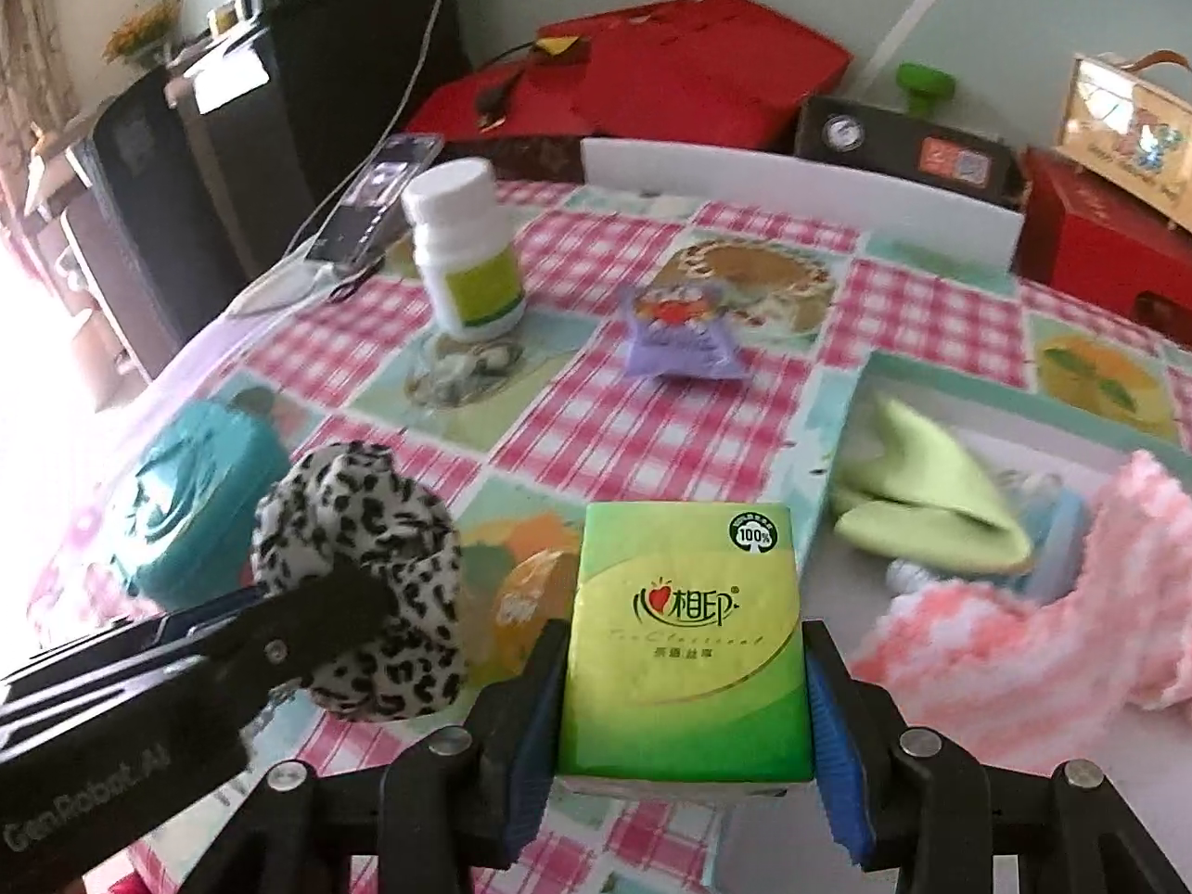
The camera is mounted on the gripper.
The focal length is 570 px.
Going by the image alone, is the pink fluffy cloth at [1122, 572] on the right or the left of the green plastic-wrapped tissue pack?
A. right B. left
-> A.
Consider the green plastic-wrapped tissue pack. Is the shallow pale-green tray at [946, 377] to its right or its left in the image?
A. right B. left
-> A.
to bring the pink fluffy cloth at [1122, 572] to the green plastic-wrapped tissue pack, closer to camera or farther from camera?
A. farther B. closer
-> B.
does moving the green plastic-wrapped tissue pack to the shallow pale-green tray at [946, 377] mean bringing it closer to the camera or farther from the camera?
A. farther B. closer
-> A.
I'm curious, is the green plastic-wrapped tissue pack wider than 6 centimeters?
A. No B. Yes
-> A.
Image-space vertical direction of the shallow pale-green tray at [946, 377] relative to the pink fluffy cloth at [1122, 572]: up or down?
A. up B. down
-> A.
